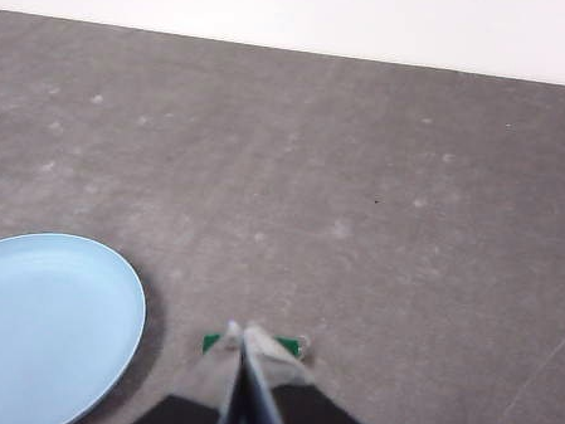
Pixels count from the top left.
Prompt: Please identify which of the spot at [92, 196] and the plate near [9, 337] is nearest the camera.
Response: the plate near [9, 337]

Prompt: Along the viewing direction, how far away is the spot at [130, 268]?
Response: 45.6 centimeters

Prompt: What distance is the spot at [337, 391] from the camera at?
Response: 40.5 centimeters

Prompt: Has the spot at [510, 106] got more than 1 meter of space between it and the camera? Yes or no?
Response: no

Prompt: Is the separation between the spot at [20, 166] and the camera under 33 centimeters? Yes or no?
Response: no

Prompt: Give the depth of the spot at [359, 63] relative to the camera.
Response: 78.4 centimeters

